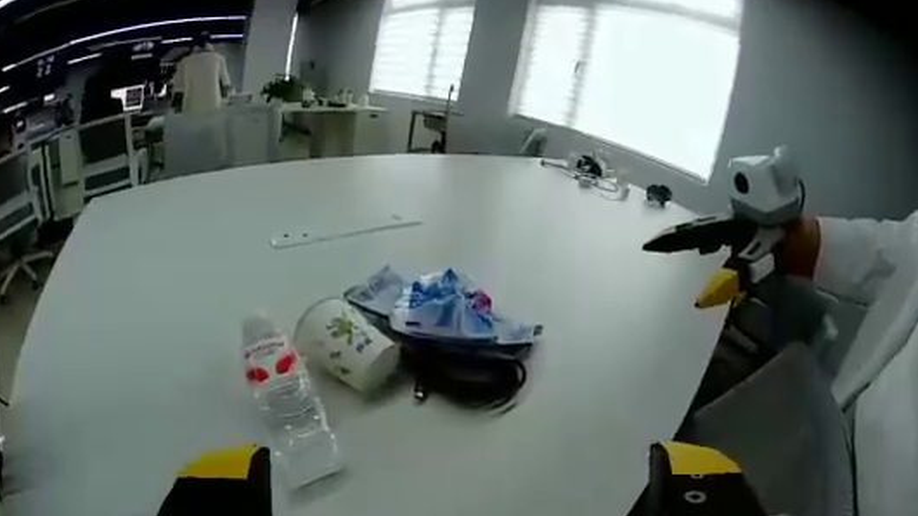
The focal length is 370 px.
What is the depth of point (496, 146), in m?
3.079
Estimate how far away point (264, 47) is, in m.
4.157
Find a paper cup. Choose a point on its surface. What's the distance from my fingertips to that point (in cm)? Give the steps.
Where the fingertips would meet: at (453, 431), depth: about 12.4 cm
Paper cup: at (340, 341), depth: about 30.2 cm
Ahead = object depth - fingertip depth = 30.2 - 12.4 = 17.8 cm
Right of the fingertips: about -10.1 cm
Down from the fingertips: about -0.6 cm
Straight-line distance = sqrt(ahead^2 + right^2 + down^2) = sqrt(17.8^2 + (-10.1)^2 + (-0.6)^2) = 20.5 cm
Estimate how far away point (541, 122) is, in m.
2.692
